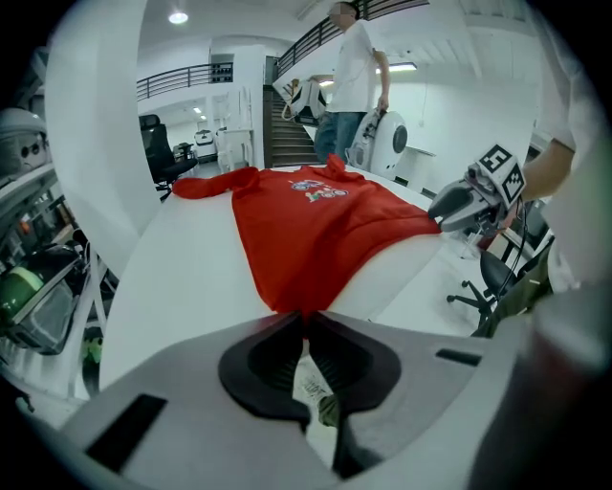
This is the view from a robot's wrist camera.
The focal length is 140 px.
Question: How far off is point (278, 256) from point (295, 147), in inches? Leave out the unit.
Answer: 126.9

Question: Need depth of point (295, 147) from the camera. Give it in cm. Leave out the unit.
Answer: 268.8

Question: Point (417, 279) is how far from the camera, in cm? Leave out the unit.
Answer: 15.1

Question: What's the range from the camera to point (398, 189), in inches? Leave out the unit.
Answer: 17.7

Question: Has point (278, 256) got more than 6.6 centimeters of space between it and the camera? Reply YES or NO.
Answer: YES.

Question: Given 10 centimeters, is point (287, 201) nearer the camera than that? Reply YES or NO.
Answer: NO.

